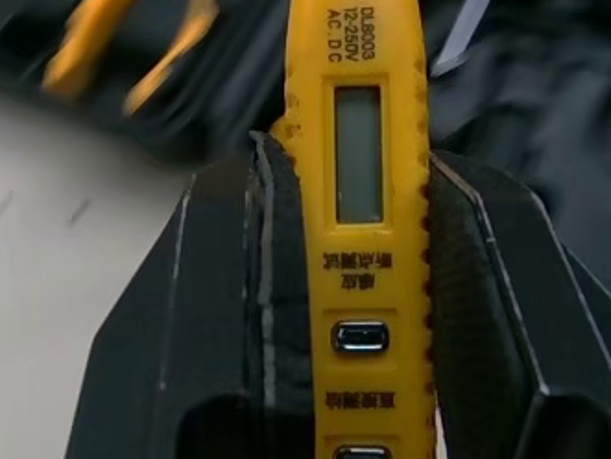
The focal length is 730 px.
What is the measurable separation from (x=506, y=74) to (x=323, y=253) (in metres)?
0.177

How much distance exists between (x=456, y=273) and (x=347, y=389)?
1.8 centimetres

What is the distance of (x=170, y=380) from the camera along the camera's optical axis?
0.056 metres

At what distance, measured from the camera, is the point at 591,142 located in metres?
0.227

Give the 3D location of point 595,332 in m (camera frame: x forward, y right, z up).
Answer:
(0.061, 0.024, -0.009)

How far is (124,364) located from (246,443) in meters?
0.012

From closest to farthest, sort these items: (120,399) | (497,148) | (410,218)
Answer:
(120,399)
(410,218)
(497,148)

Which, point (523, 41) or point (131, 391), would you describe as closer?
point (131, 391)

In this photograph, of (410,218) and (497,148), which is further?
(497,148)

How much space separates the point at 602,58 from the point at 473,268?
197 millimetres

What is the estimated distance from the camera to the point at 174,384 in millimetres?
56

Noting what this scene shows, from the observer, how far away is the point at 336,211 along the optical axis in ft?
0.276

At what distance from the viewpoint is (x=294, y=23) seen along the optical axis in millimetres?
91

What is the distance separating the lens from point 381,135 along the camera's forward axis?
0.086 metres

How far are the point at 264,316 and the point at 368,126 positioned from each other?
33 mm

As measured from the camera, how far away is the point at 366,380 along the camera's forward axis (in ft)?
0.265

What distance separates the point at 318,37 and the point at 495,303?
0.042 metres

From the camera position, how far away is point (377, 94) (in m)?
0.087

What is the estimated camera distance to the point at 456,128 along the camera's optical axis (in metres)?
0.230

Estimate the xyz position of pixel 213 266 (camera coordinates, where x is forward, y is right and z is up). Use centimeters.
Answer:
(6.5, -0.8, -0.3)

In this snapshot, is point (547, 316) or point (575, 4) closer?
point (547, 316)

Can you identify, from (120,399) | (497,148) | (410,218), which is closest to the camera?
(120,399)

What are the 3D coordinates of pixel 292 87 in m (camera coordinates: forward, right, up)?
(0.089, -0.002, 0.017)
